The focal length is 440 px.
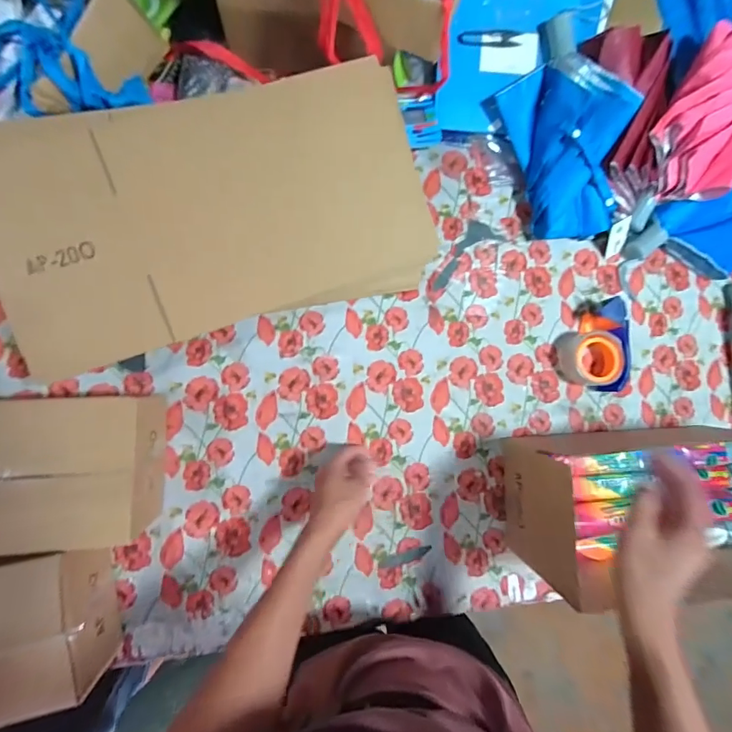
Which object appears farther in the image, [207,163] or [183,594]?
[183,594]

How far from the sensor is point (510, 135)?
663 millimetres

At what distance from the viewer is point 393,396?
26.82 inches

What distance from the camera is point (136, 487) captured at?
21.65 inches

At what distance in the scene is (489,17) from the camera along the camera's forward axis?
25.02 inches

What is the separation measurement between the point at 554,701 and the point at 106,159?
179.8cm

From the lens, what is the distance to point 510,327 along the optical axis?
701mm

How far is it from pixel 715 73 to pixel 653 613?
752 millimetres

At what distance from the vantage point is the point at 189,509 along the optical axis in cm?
64.7

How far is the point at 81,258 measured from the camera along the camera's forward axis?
0.524 metres

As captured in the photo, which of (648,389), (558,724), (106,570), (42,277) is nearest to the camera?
(42,277)

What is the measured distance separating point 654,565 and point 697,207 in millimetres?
603

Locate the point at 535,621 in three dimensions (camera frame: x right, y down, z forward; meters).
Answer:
(0.562, 0.825, 1.497)

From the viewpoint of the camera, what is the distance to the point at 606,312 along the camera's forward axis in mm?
663

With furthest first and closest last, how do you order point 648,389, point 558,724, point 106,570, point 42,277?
point 558,724 > point 648,389 > point 106,570 > point 42,277

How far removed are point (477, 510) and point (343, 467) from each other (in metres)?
0.243

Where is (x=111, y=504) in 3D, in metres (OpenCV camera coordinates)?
(-0.296, 0.159, 0.548)

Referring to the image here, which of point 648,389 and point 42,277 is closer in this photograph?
point 42,277

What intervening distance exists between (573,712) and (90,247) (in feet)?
5.640

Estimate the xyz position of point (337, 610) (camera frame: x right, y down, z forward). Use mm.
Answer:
(-37, 339, 658)

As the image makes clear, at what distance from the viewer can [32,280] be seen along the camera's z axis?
1.705 feet

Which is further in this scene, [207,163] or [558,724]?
[558,724]

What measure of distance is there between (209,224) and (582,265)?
598mm
